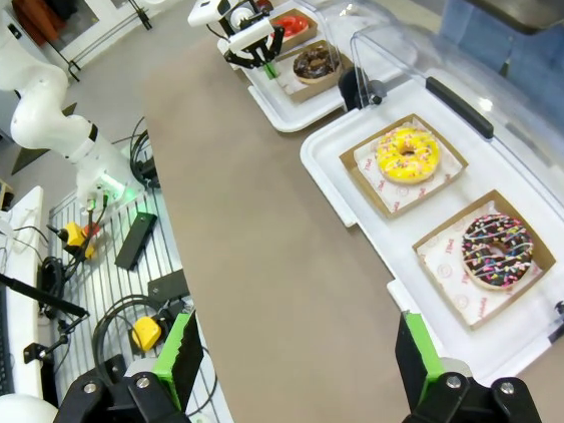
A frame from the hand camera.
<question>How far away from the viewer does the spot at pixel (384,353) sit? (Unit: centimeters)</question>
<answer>The estimated depth of the spot at pixel (384,353) from the camera is 40.3 cm.</answer>
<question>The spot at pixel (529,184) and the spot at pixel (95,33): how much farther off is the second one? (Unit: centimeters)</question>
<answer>The additional distance from the camera to the spot at pixel (95,33), beyond the spot at pixel (529,184), is 319.8 cm.</answer>
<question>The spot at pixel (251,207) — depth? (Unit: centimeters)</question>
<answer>In this image, the depth of the spot at pixel (251,207) is roughly 58.4 cm.</answer>
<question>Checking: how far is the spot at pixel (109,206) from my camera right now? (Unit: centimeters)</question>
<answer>In this image, the depth of the spot at pixel (109,206) is roughly 93.0 cm.</answer>
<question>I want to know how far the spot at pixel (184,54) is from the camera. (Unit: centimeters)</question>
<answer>Relative to the camera, the spot at pixel (184,54) sits at a depth of 95.7 cm.</answer>
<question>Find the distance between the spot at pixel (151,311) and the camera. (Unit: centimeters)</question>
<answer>The camera sees the spot at pixel (151,311) at a depth of 71.7 cm.</answer>
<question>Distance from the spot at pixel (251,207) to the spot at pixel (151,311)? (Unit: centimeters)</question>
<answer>The segment joining the spot at pixel (151,311) and the spot at pixel (251,207) has a length of 34.1 cm.</answer>
